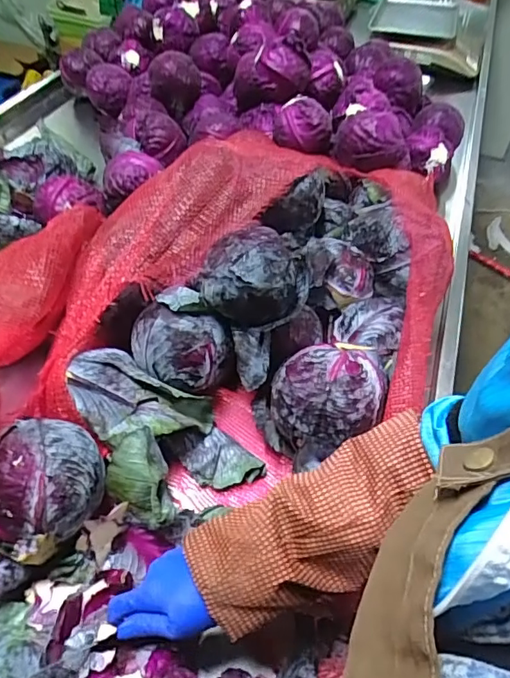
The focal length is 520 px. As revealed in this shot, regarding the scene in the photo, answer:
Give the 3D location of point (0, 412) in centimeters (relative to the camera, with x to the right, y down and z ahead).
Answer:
(-36.5, 10.5, 74.0)

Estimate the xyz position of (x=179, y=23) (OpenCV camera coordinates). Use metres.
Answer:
(-0.179, -0.749, 1.228)

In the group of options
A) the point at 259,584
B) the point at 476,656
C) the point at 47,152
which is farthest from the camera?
the point at 47,152

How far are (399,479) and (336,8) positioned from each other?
58.40 inches

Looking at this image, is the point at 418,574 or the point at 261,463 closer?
the point at 418,574

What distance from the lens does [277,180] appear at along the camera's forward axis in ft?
2.449

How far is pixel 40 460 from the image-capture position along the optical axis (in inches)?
19.80

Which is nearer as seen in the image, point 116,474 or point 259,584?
point 259,584

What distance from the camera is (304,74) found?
102.0 centimetres

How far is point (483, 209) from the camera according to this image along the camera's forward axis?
2118 millimetres

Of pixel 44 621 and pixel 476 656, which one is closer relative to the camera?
pixel 476 656

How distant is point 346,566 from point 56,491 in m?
0.284

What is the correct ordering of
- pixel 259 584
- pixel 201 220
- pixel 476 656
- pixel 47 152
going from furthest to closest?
1. pixel 47 152
2. pixel 201 220
3. pixel 259 584
4. pixel 476 656

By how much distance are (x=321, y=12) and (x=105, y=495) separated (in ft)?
4.513

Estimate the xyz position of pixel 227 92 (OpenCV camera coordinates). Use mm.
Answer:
(-60, -545, 1141)

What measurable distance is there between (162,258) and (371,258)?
317mm

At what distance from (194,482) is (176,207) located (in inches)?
14.30

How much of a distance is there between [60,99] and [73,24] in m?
1.243

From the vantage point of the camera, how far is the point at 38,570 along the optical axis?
0.536 meters

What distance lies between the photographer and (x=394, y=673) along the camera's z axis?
23.5 centimetres

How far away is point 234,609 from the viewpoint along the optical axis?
1.284 ft

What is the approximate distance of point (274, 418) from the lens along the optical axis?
0.641 meters

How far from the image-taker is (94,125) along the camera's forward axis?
49.22 inches
